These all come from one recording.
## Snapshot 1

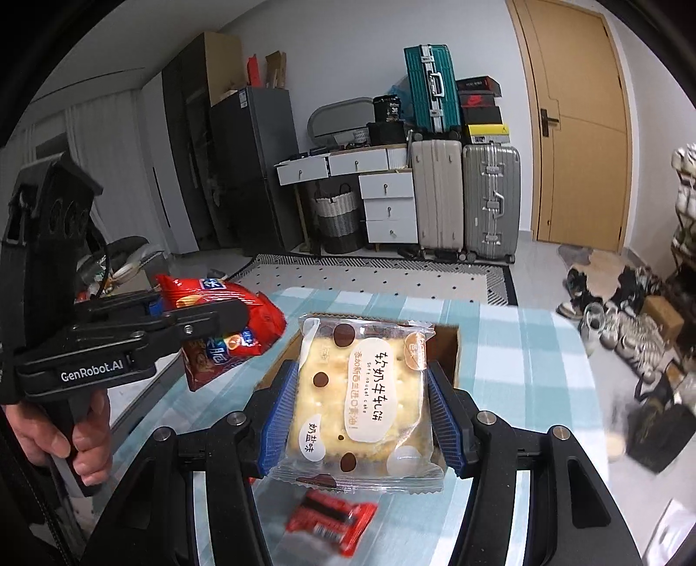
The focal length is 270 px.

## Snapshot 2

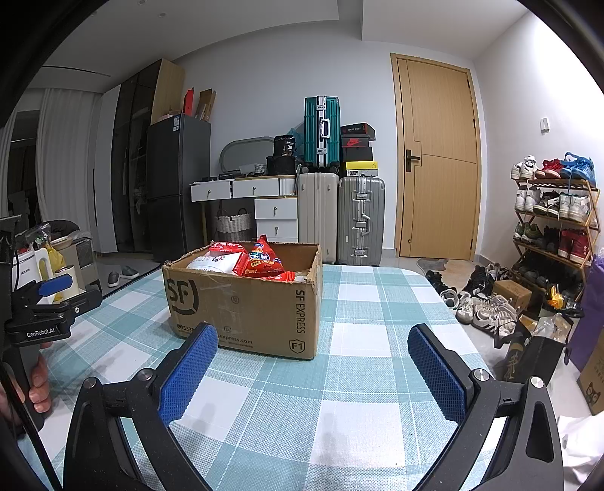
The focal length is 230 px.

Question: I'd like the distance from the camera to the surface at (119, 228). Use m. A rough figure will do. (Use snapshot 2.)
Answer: approx. 2.4 m

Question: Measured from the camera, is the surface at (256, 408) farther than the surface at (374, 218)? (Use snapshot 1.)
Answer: no

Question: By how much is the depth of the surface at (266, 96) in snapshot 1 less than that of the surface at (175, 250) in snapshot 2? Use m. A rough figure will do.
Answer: 0.5 m

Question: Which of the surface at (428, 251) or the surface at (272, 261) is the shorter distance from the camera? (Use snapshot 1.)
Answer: the surface at (428, 251)

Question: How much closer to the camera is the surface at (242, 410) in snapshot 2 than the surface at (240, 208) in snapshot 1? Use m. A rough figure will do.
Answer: 2.1 m

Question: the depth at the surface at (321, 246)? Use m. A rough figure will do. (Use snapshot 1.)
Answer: approx. 2.5 m

